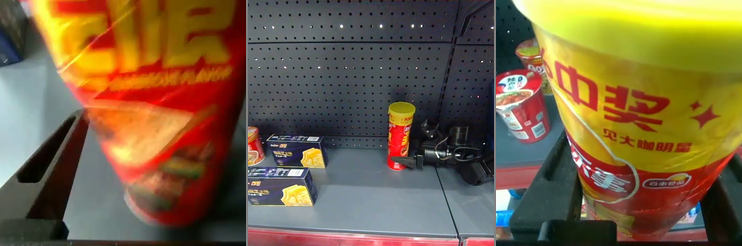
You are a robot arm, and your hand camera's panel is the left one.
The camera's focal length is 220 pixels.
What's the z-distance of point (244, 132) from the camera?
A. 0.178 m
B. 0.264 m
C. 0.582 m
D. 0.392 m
A.

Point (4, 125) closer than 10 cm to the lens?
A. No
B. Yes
A.

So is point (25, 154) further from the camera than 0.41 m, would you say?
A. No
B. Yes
A.

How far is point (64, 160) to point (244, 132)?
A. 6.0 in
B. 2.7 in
A.

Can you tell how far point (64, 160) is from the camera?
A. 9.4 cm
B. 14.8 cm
A.

